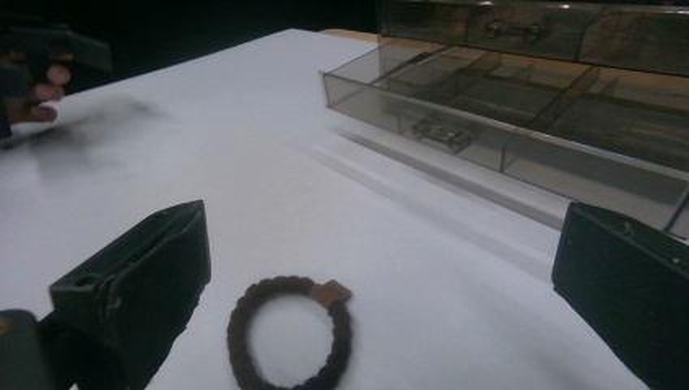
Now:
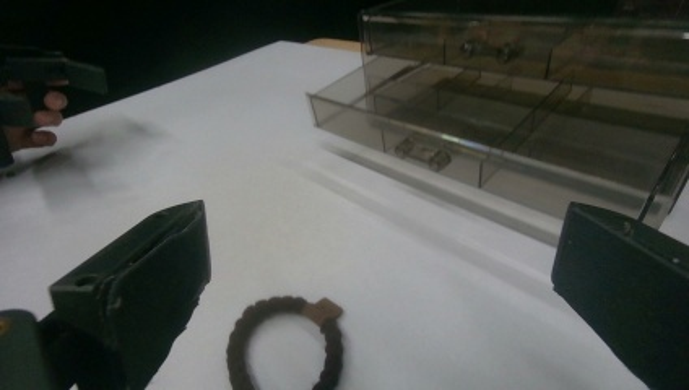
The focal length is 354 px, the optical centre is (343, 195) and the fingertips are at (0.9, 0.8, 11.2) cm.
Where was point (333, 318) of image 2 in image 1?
[341, 302]
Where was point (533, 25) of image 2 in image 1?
[561, 8]
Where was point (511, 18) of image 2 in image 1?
[535, 3]
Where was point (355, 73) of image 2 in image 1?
[371, 54]
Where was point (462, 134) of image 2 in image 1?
[485, 113]
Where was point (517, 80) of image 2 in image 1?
[537, 70]
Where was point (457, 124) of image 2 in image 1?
[477, 107]
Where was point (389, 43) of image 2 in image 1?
[407, 24]
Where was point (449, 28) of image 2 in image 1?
[470, 10]
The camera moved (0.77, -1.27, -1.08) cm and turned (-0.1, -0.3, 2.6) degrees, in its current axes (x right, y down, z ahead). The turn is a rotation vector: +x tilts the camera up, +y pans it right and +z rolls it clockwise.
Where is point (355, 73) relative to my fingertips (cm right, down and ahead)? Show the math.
In image 1: (371, 54)
Lens distortion: small
With the camera's turn undone = (371, 54) rotated by (0.1, 0.3, -2.6) degrees = (366, 52)
Parallax in y = 52 - 73 = -21 px
Pixels from centre = 52 - 195 = -143 px
Depth = (focal length · move down - pixels from centre · move ahead) / parallax = (354 · (-1.27) - (-143) · (-1.08)) / (-21) = (-449.58 - 154.44) / (-21) = -604.02 / (-21) = 28.8 cm
Right of the camera = (x - centre x) · depth / focal length = (355 - 343) · 28.8 / 354 = 1.0 cm
Down from the camera = (y - centre y) · depth / focal length = (73 - 195) · 28.8 / 354 = -9.9 cm
Offset = (right, down, depth) - fingertips = (1.0, -9.9, 28.8) - (0.9, 0.8, 11.2) = (0.1, -10.7, 17.6) cm
Between the fingers? no
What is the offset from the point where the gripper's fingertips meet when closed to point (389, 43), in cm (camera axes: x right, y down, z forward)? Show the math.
In image 1: (407, 24)
Lens distortion: small
With the camera's turn undone = (407, 24) rotated by (0.1, 0.3, -2.6) degrees = (401, 20)
Parallax in y = 20 - 43 = -23 px
Pixels from centre = 20 - 195 = -175 px
Depth = (focal length · move down - pixels from centre · move ahead) / parallax = (354 · (-1.27) - (-175) · (-1.08)) / (-23) = (-449.58 - 189) / (-23) = -638.58 / (-23) = 27.8 cm
Right of the camera ≈ 3.6 cm
Down from the camera ≈ -12.1 cm
Offset = (right, down, depth) - fingertips = (3.6, -12.1, 27.8) - (0.9, 0.8, 11.2) = (2.7, -12.9, 16.6) cm
Between the fingers? no
